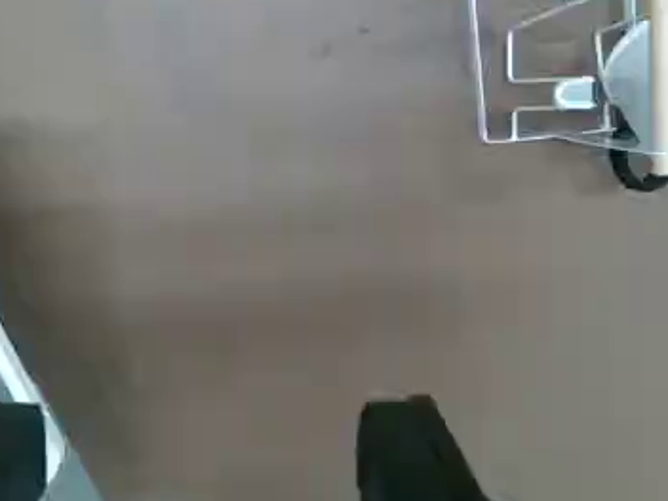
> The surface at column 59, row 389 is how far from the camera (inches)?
25.2 inches
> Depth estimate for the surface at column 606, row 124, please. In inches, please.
24.8 inches
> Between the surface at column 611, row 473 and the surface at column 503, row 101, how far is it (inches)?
14.0 inches
